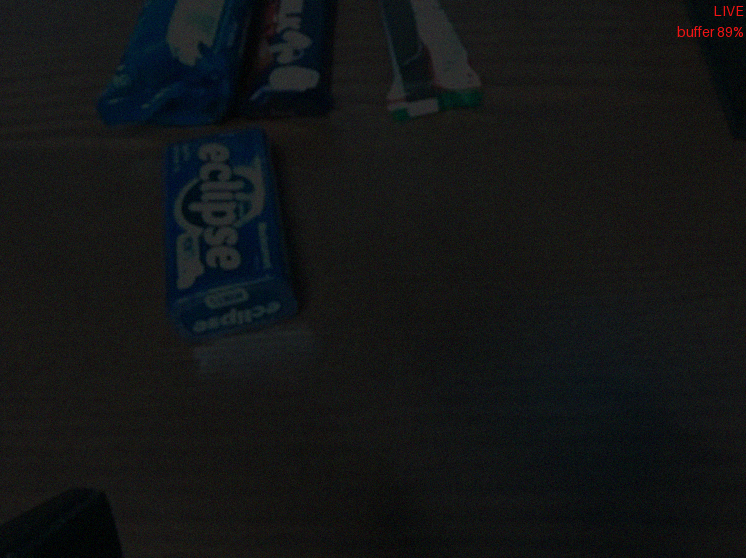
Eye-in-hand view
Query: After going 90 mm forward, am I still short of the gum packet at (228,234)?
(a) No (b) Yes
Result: b
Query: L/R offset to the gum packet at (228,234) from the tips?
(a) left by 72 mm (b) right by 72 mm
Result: a
